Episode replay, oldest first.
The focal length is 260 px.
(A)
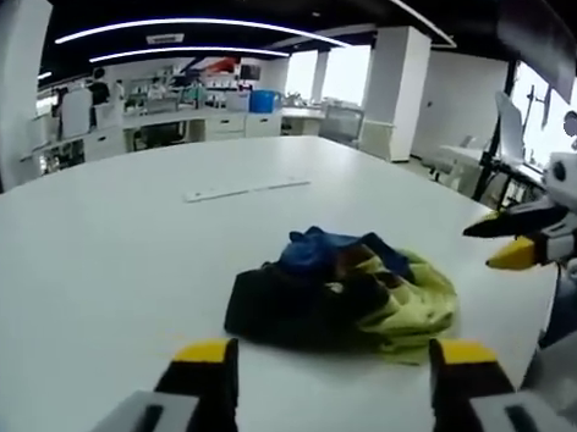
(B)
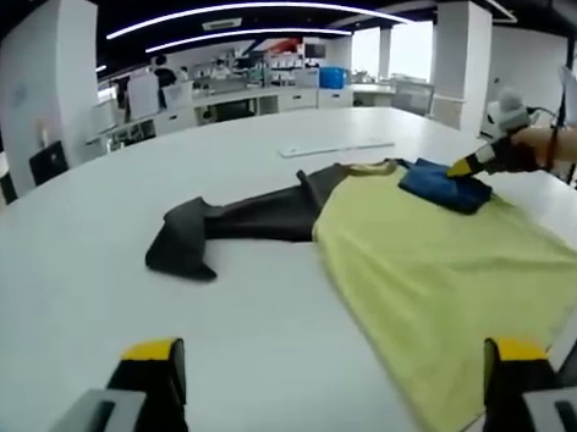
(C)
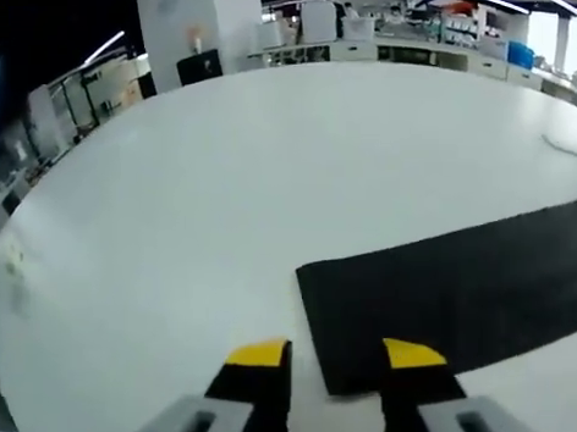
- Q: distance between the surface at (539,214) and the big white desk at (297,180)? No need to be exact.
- About 247 mm.
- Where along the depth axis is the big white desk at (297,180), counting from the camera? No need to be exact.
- The camera is 256 mm from the big white desk at (297,180).
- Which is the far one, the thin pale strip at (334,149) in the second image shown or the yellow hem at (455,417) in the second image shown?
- The thin pale strip, I'd say.
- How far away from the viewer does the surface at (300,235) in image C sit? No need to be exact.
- Maybe 198 mm.
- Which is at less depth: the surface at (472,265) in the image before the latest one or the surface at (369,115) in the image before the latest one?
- The surface at (472,265) in the image before the latest one is closest.
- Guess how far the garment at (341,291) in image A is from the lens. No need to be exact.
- 231 mm or so.
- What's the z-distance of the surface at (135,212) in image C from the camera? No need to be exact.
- Roughly 282 mm from the viewpoint.
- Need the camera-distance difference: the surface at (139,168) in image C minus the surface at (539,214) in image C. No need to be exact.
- Depth difference is 230 mm.
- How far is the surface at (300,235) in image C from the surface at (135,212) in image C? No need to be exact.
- Around 220 mm, point to point.
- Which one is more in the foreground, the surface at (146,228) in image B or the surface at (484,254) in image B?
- The surface at (484,254) in image B is closer to the camera.
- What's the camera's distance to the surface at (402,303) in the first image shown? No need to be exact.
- It's 221 mm away.
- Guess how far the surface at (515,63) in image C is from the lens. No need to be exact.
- It's roughly 1449 mm from the lens.
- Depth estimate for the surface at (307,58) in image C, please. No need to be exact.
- The surface at (307,58) in image C sits about 2497 mm away.
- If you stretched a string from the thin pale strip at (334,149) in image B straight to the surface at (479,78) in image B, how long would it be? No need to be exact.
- I'd say 4653 mm.
